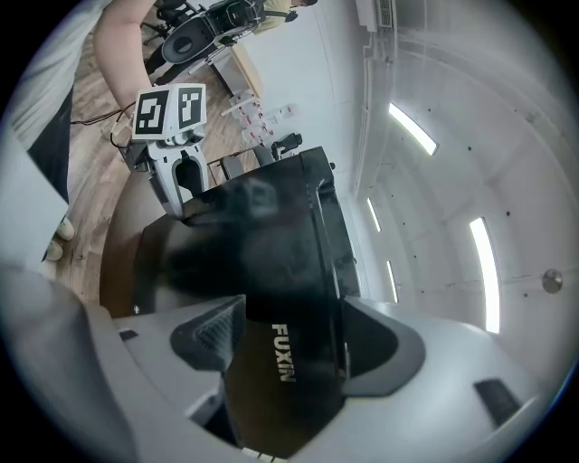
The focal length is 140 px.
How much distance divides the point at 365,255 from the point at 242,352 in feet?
18.018

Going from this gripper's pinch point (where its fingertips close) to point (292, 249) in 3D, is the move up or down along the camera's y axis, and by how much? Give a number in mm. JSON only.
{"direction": "up", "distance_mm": 39}

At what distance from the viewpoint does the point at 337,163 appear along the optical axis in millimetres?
4356

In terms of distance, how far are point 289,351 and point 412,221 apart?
4846mm

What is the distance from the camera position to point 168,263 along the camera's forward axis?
0.457 ft

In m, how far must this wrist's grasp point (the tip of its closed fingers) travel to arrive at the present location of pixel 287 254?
0.035

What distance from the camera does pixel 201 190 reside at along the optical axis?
0.215 metres

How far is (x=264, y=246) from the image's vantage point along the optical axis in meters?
0.116

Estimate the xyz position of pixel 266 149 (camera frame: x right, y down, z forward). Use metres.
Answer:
(-0.323, -1.027, 1.544)

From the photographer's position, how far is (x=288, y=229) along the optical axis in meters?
0.115

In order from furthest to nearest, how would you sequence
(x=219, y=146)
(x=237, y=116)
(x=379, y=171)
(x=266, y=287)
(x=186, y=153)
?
(x=379, y=171) > (x=237, y=116) > (x=219, y=146) > (x=186, y=153) > (x=266, y=287)

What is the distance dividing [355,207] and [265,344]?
19.724 ft

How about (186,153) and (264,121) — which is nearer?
(186,153)

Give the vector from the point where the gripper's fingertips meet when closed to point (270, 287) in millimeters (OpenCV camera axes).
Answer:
(-11, -8, -1)

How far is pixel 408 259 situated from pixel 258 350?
5260 mm

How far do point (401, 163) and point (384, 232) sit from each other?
8.684ft

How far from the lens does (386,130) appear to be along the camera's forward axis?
2592mm

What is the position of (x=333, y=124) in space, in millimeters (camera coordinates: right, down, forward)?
(1111, -2920, 3071)

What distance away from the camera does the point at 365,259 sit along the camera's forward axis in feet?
15.379

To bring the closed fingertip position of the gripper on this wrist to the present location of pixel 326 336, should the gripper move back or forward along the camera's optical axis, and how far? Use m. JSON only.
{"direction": "back", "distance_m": 0.022}

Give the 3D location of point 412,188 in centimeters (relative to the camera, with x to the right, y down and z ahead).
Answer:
(333.3, -121.1, 300.4)

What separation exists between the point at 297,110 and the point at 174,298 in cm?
399.0

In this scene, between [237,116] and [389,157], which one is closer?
[237,116]

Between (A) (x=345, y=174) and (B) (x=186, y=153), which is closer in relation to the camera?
(B) (x=186, y=153)

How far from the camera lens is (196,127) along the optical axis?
0.140m

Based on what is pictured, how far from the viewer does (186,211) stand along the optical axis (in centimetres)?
18.4

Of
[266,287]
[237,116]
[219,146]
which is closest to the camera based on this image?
[266,287]
